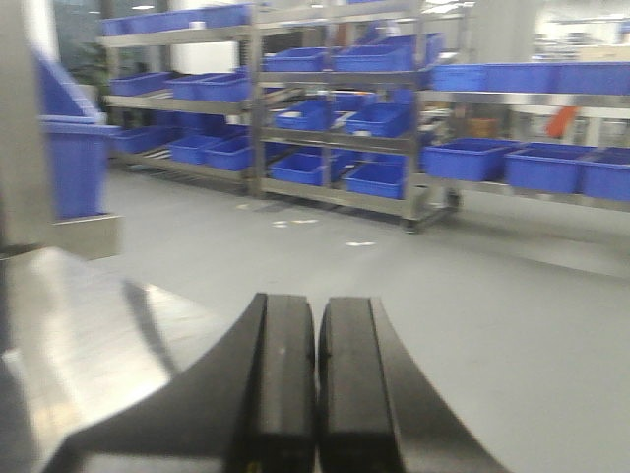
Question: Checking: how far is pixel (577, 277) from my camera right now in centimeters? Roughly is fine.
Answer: 219 centimetres

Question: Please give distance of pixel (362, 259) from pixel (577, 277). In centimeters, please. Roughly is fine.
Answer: 95 centimetres

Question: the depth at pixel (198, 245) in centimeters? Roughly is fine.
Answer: 266 centimetres

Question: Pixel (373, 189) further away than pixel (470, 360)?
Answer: yes

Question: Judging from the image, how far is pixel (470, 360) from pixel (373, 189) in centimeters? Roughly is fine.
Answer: 110 centimetres

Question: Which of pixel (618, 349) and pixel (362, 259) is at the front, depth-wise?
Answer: pixel (618, 349)

